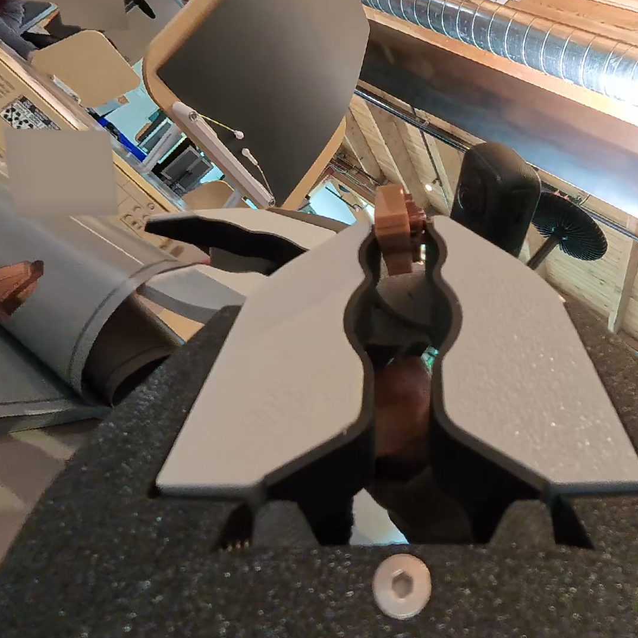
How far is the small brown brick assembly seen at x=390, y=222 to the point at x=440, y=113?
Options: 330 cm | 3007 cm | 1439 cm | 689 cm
330 cm
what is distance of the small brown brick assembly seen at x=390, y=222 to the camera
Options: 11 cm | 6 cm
11 cm
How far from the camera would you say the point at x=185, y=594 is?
6 cm
